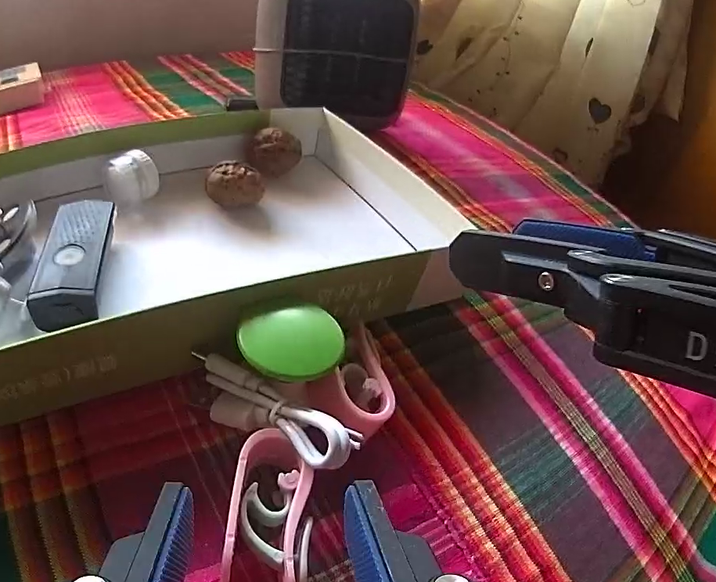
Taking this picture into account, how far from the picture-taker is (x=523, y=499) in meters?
0.154

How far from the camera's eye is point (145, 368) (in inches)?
5.61

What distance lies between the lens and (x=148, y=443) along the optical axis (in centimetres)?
13.4

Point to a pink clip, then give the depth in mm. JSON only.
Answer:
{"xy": [238, 506], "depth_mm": 113}

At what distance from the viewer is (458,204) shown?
0.308 m

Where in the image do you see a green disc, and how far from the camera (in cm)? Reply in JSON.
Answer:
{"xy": [291, 342], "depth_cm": 14.1}

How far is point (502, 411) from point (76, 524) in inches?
6.23

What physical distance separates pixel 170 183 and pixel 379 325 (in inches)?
5.51

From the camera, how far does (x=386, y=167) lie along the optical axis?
0.253 m

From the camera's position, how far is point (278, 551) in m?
0.109

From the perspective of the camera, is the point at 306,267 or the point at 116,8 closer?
the point at 306,267

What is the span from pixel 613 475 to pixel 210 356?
6.60 inches

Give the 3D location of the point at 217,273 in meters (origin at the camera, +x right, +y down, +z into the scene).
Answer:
(-0.060, -0.008, 0.200)

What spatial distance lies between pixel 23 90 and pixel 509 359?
0.411 m

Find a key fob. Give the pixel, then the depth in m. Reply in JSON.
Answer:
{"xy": [3, 232], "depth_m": 0.164}

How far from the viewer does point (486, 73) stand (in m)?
0.733

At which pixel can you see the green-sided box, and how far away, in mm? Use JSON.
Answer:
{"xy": [135, 343], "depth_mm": 133}

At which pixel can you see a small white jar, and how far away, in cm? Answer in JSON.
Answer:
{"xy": [132, 175], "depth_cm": 20.9}

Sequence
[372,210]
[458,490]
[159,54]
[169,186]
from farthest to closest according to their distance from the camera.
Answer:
[159,54], [372,210], [169,186], [458,490]

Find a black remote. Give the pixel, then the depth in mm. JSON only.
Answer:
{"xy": [72, 264], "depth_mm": 153}

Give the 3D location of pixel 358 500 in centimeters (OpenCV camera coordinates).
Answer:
(0.1, 4.7, 10.3)

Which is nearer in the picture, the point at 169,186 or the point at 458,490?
the point at 458,490

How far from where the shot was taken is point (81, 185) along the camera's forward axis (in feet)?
0.733
